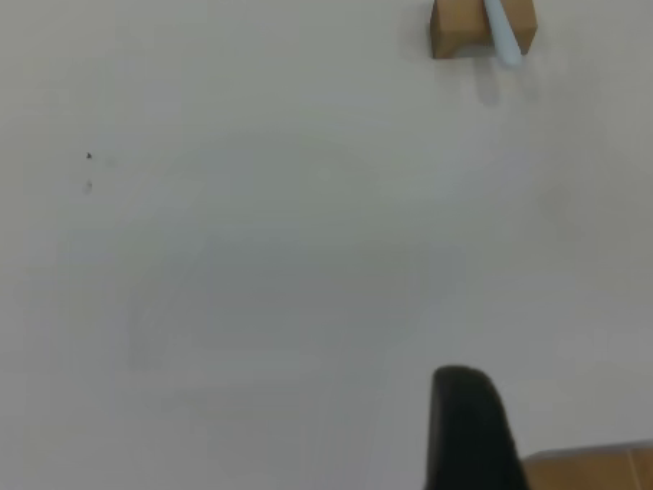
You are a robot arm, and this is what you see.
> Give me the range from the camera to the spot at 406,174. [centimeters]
53.9
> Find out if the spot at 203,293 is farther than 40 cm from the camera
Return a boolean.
true
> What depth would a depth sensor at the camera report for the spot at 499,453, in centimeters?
10.1
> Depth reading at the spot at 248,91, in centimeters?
56.6
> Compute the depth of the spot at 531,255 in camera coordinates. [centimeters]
51.7
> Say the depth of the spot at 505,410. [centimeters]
47.6
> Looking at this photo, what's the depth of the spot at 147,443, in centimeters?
46.8
